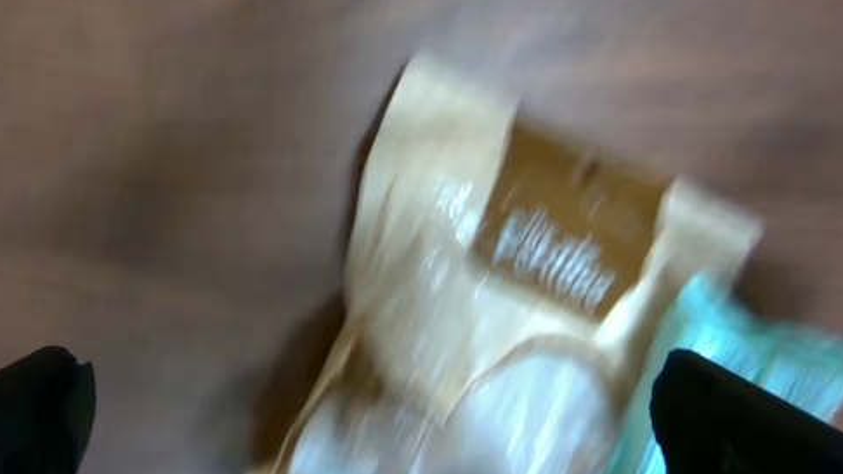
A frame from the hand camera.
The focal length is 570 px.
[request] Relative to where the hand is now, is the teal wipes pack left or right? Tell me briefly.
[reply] Hmm, right.
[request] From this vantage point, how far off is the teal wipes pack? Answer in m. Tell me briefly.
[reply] Maybe 0.193 m.
